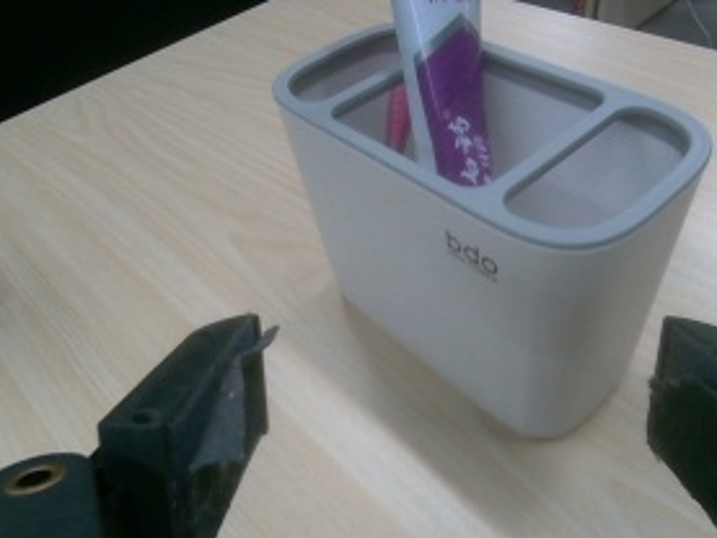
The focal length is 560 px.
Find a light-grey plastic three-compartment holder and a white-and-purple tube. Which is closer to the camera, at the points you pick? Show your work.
Light-grey plastic three-compartment holder: pixel (480, 272), depth ≈ 17.2 cm
White-and-purple tube: pixel (446, 89), depth ≈ 19.6 cm
Comparison: 17.2 < 19.6
Answer: light-grey plastic three-compartment holder
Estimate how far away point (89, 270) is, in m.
0.328
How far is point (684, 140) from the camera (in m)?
0.167
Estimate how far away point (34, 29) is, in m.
0.504
